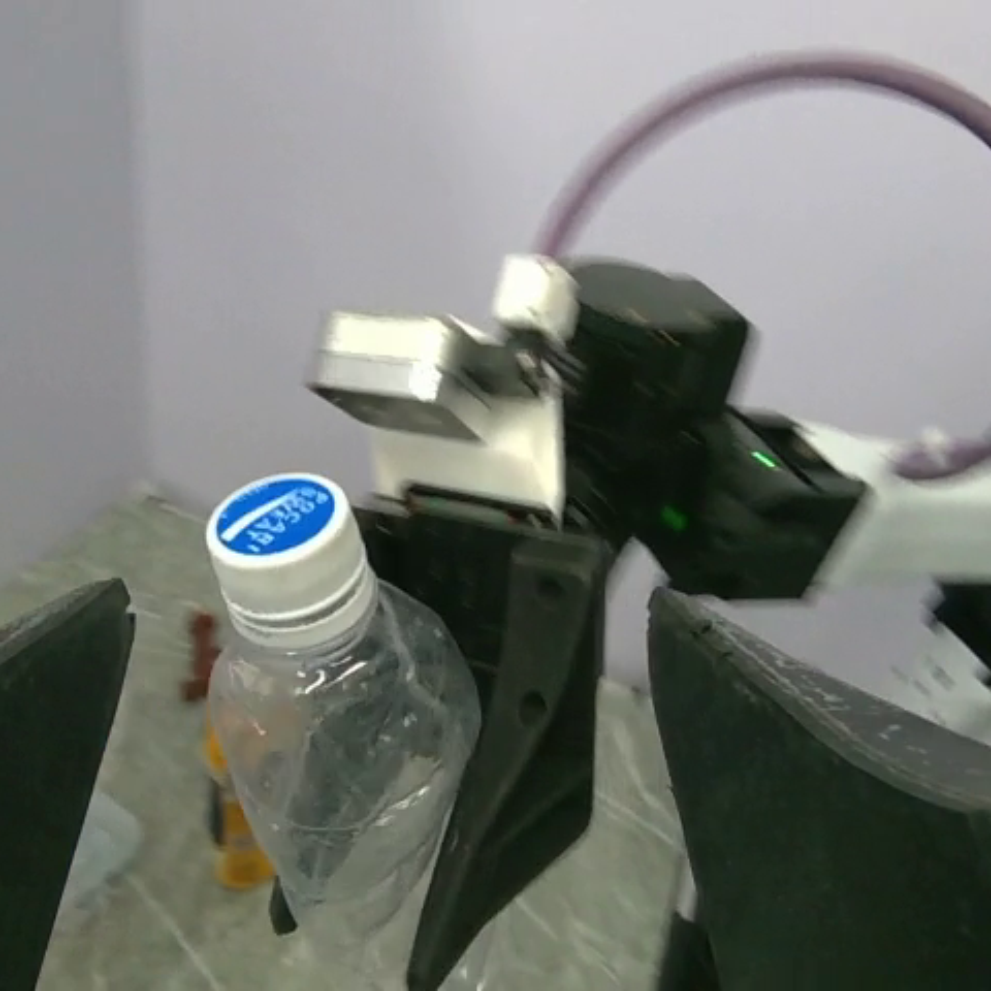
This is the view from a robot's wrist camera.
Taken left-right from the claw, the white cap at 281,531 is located 2.2 cm left.
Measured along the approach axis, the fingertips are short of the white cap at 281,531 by 2.6 cm.
